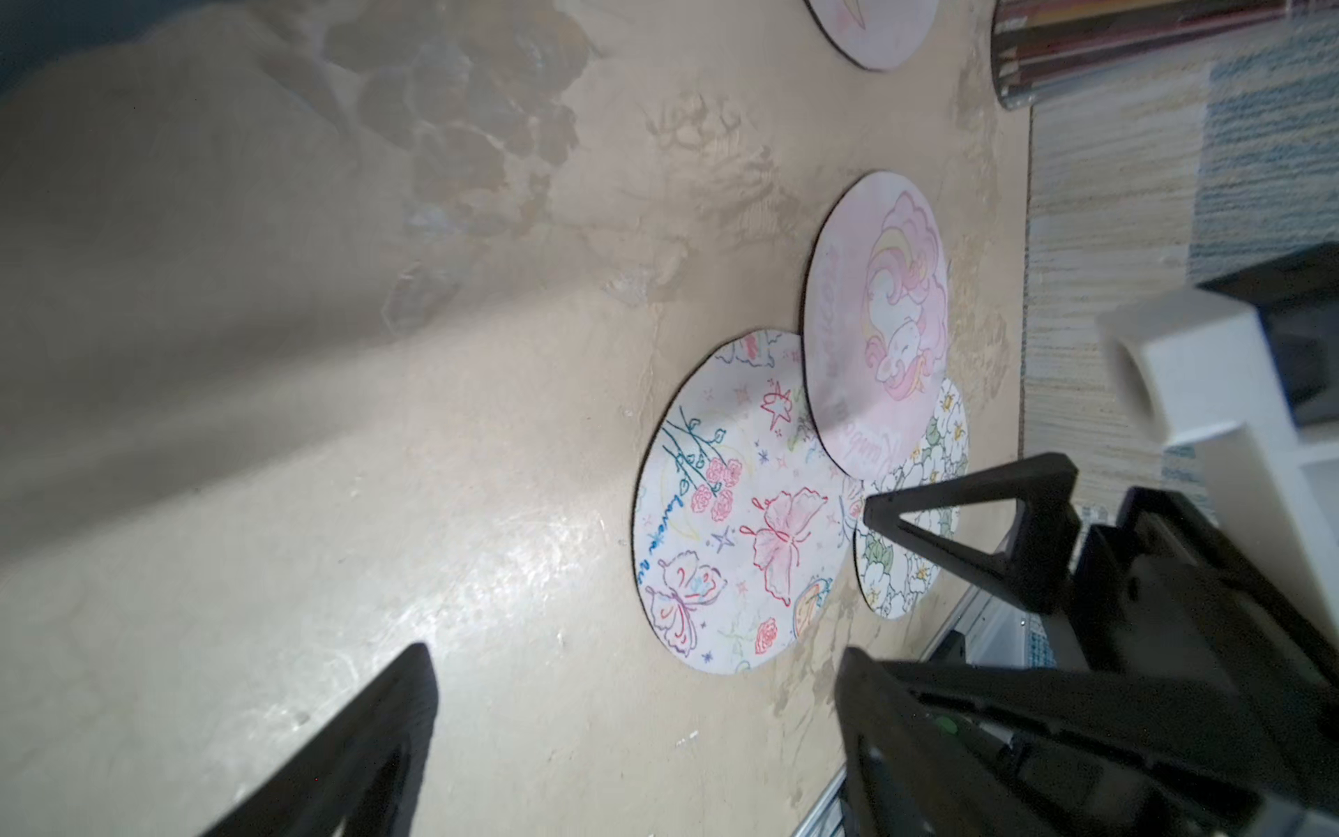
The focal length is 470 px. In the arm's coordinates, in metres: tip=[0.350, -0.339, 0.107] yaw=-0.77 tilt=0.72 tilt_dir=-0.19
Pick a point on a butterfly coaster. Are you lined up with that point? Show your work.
Butterfly coaster: at (741, 515)
Going straight down, the gripper lands at: (507, 540)
Error right in the picture ≈ 0.119 m
Error up in the picture ≈ -0.015 m, after correcting for the viewing angle (in raw pixels, the point is above the landing spot)
Picture right, in the arm's axes = (cos(yaw), sin(yaw)) = (cos(-0.77), sin(-0.77)) = (0.718, -0.696)
Picture up, in the arm's axes = (-sin(yaw), cos(yaw)) = (0.696, 0.718)
Move = error right * picture right + error up * picture up = 0.119 * (0.718, -0.696) + (-0.015) * (0.696, 0.718) = (0.075, -0.094) m
Goal = tip + move = (0.350, -0.339) + (0.075, -0.094) = (0.425, -0.433) m
Length of the move = sqrt(0.075^2 + (-0.094)^2) = 0.120 m
Lined up (within 0.02 m)? 0.120 >= 0.02, so no
